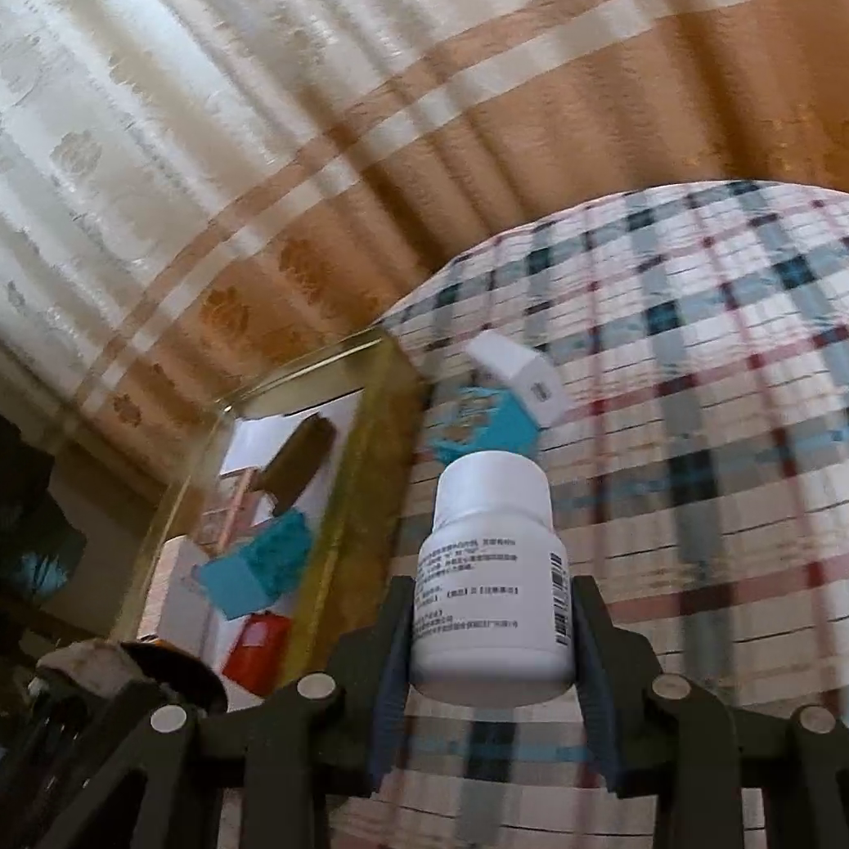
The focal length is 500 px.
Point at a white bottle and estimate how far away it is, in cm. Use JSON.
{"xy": [493, 630], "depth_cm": 8.9}
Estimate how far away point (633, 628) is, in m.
0.171
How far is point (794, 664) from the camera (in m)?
0.130
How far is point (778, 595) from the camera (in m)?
0.147
